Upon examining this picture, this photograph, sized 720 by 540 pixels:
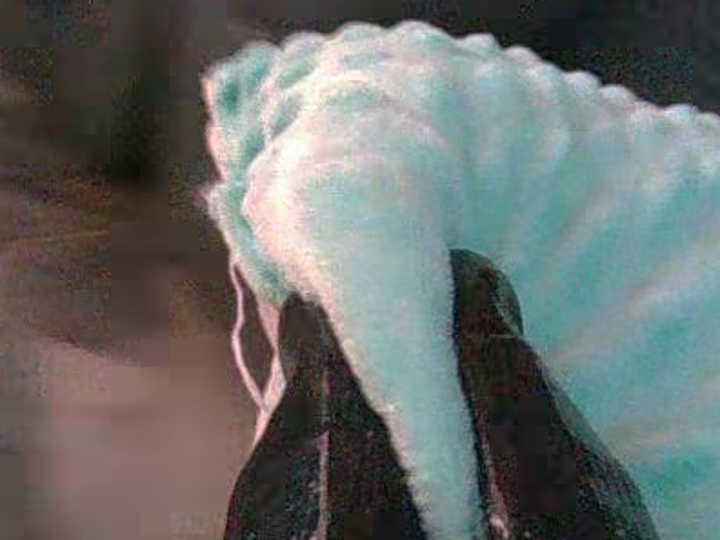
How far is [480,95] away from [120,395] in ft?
2.71

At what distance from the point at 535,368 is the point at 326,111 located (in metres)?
0.05

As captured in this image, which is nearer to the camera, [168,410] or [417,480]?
[417,480]

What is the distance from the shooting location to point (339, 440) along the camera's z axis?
0.06 meters

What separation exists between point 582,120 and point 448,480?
94mm

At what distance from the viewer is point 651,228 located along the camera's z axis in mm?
129

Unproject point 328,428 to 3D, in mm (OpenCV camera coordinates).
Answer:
(-3, 13, 63)

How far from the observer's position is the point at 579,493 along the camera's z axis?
6.1 centimetres

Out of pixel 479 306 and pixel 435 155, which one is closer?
pixel 479 306

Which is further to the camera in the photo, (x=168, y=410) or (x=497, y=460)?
(x=168, y=410)

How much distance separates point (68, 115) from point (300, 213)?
1.00 metres

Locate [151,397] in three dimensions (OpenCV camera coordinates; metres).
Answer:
(-0.246, 0.151, 0.887)

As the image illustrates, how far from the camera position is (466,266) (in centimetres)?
8.6

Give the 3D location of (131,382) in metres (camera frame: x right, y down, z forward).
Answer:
(-0.271, 0.135, 0.890)

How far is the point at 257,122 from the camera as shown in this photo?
5.42 inches

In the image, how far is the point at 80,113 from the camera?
37.70 inches

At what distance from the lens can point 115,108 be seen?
2.953 ft

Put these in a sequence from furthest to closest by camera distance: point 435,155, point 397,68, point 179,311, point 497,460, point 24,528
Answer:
point 179,311 → point 24,528 → point 397,68 → point 435,155 → point 497,460

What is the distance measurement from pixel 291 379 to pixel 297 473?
0.01 metres

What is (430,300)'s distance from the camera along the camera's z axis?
74 mm

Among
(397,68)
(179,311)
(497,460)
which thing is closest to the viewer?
(497,460)

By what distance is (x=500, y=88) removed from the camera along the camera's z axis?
13.0 cm

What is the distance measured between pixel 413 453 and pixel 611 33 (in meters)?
0.95
